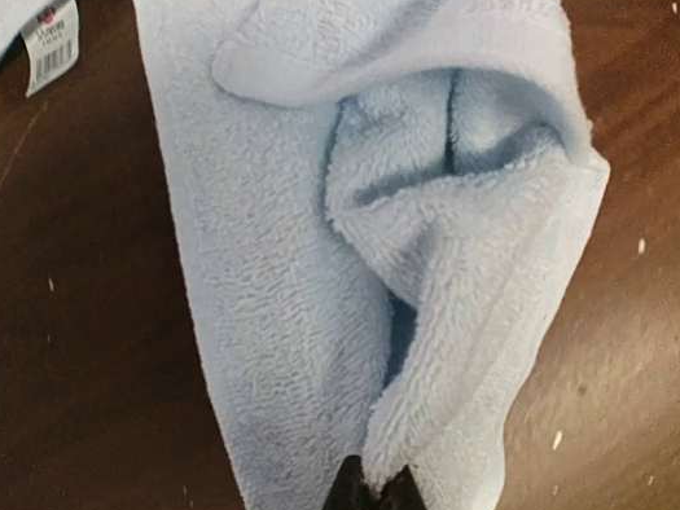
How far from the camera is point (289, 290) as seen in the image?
0.112 m

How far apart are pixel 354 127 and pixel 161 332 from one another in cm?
9.3

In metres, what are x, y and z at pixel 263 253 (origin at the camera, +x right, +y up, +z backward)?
(-0.021, 0.001, -0.117)

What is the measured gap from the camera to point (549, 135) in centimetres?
10.6

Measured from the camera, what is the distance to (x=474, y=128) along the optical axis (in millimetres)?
108

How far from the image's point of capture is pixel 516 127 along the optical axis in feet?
0.350

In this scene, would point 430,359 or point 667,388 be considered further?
point 667,388

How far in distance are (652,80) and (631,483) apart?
151 millimetres

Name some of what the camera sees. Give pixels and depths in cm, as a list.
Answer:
- blue towel (268,250): 11.7 cm

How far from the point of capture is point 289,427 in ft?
0.328

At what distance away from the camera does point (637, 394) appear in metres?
0.121

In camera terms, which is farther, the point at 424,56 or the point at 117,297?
the point at 117,297

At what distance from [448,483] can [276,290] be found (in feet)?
0.212

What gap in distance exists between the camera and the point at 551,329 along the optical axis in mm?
126

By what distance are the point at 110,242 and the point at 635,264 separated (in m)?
0.184

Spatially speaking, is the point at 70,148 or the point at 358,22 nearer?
the point at 358,22

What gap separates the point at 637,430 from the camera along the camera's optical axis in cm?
12.0

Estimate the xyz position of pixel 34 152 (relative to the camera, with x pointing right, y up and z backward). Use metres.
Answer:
(-0.131, 0.043, -0.151)
